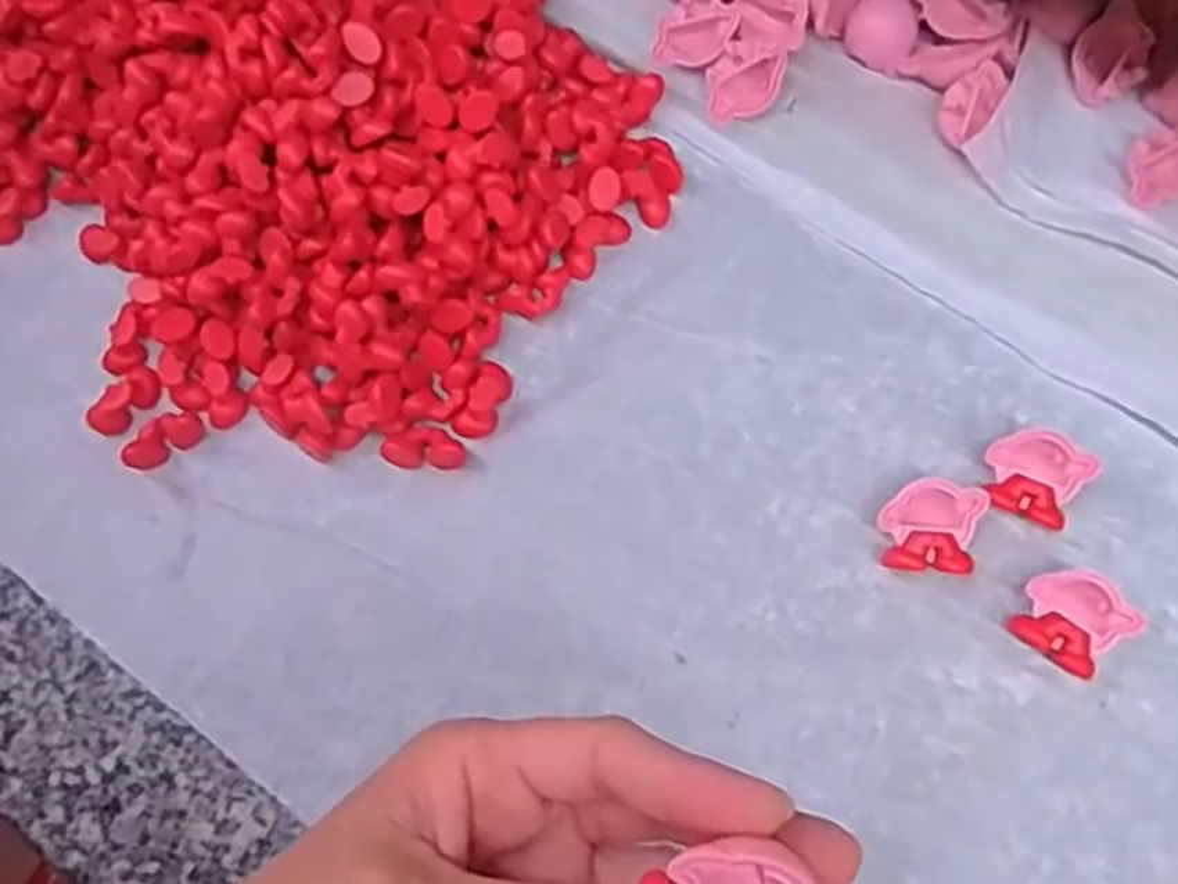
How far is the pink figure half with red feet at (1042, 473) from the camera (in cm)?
39.3
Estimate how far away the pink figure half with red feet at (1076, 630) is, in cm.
37.9
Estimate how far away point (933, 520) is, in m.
0.384
